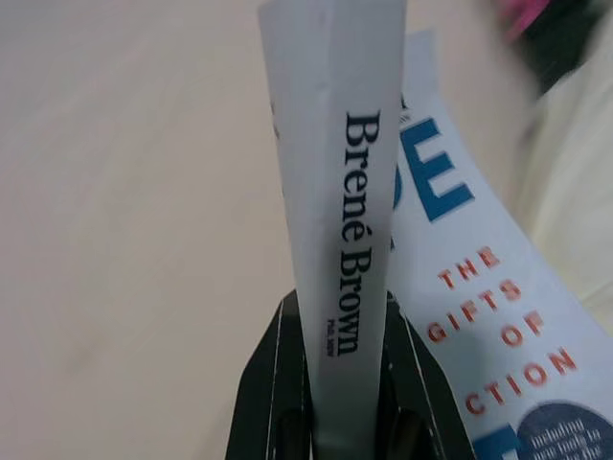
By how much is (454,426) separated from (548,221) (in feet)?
0.39

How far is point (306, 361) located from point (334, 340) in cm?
1.3

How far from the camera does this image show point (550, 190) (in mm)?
164

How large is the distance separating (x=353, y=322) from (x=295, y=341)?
0.02 metres

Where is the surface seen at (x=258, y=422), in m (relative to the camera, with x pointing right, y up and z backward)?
(-0.008, -0.031, -0.062)

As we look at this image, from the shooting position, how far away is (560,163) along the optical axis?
172 millimetres

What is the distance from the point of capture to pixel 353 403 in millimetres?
66

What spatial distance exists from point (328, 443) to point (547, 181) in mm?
151

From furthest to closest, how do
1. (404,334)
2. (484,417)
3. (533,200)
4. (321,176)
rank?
(533,200)
(484,417)
(404,334)
(321,176)

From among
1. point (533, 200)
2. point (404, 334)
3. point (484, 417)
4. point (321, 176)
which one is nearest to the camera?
point (321, 176)

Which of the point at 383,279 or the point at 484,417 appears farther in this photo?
the point at 484,417

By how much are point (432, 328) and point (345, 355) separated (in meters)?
0.07

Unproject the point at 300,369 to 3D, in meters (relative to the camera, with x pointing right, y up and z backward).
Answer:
(-0.001, -0.025, -0.069)

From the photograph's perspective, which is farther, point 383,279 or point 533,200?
point 533,200

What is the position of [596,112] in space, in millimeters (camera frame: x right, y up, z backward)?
(135, 54, -183)

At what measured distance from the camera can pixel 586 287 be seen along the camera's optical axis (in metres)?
0.13

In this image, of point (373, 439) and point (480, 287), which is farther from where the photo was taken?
point (480, 287)

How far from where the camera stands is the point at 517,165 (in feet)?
0.57

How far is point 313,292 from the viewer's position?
61 millimetres

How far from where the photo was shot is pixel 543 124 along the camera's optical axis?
18.7 cm

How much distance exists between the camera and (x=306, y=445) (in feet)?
0.21

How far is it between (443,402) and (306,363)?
0.03m

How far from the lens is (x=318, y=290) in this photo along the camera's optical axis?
60mm
